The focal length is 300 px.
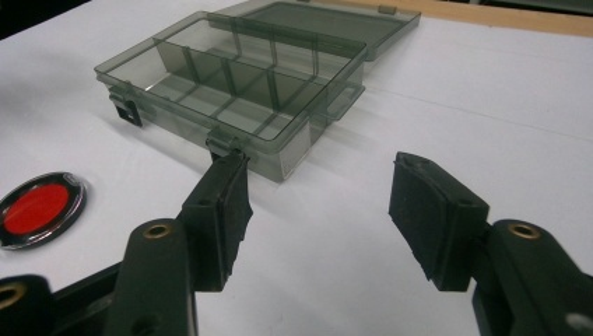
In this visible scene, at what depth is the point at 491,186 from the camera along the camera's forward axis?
0.615 feet

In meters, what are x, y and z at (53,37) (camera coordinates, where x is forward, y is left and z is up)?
(0.416, 0.334, 0.182)

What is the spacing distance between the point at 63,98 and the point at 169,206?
0.692 ft

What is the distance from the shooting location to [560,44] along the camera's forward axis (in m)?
0.276

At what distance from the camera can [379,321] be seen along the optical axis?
0.145m

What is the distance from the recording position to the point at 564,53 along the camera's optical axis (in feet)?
0.871

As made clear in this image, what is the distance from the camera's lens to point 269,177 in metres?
0.207

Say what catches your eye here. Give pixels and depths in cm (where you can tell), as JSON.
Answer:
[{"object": "white table", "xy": [490, 105], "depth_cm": 23.6}, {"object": "smoky transparent compartment box", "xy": [238, 98]}, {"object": "red disc", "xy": [38, 207], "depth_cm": 20.5}]

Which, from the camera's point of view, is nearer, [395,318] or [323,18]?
[395,318]

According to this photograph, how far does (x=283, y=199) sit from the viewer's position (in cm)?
19.8

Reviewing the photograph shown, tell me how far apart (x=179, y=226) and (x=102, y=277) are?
0.019 meters

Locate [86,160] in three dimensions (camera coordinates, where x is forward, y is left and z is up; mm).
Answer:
(245, 170, 7)

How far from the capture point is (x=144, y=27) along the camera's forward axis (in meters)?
0.411

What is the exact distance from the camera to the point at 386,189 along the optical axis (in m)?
0.195

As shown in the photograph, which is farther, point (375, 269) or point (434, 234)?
point (375, 269)

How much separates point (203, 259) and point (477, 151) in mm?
201

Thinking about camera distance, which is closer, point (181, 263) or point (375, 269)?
point (181, 263)

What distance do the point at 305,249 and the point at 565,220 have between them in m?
0.146
